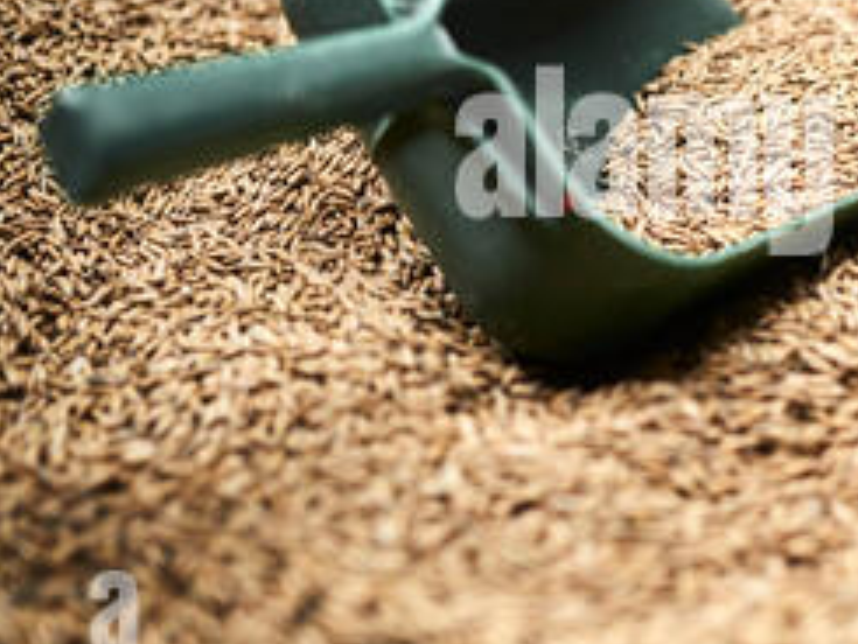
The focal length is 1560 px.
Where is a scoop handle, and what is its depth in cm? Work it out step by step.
Pixel: (239, 106)
Edge pixels: (47, 152), (457, 54)
Size in pixels = √((457 - 47)² + (152 - 54)²) = 422 px
Real size ≈ 11.5 cm
Depth = focal length × real size / size in pixels = 1560 × 11.5 / 422 = 42.5 cm
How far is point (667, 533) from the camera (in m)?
0.457
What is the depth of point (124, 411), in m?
0.480
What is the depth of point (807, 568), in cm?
45.0
